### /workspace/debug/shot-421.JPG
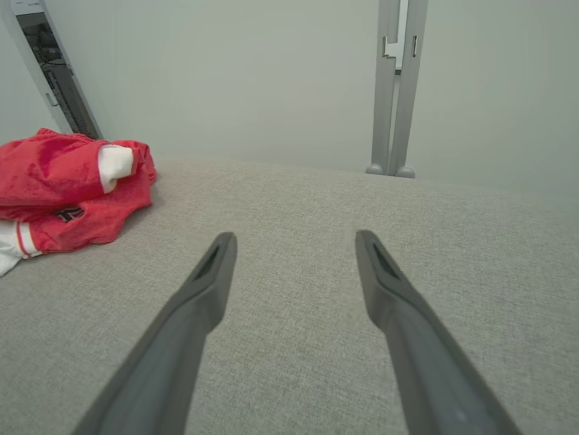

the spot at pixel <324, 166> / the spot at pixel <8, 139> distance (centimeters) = 78.0
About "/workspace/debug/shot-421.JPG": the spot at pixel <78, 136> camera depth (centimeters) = 37.1
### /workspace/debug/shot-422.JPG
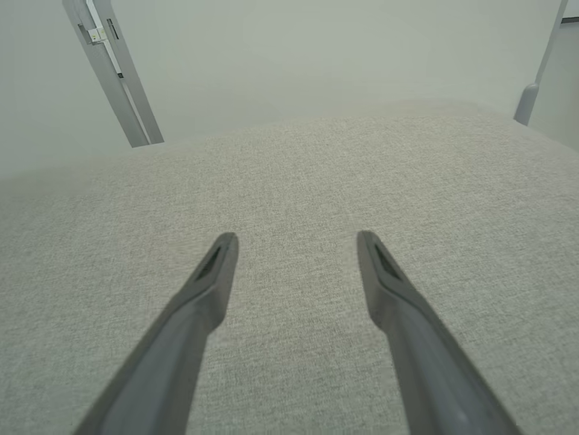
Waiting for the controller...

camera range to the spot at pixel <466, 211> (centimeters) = 22.4
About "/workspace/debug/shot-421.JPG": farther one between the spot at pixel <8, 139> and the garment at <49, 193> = spot at pixel <8, 139>
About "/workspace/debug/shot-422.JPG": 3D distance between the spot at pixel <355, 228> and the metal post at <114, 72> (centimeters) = 62.5
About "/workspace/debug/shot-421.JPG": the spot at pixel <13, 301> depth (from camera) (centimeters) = 27.6
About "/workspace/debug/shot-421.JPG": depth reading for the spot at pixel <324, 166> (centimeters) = 75.1
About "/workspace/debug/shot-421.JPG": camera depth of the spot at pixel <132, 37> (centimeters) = 77.4
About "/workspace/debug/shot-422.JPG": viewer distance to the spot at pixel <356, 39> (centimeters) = 62.3
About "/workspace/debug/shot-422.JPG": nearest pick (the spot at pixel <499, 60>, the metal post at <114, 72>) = metal post at <114, 72>
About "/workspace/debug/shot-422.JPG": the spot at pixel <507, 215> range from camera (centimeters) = 21.7
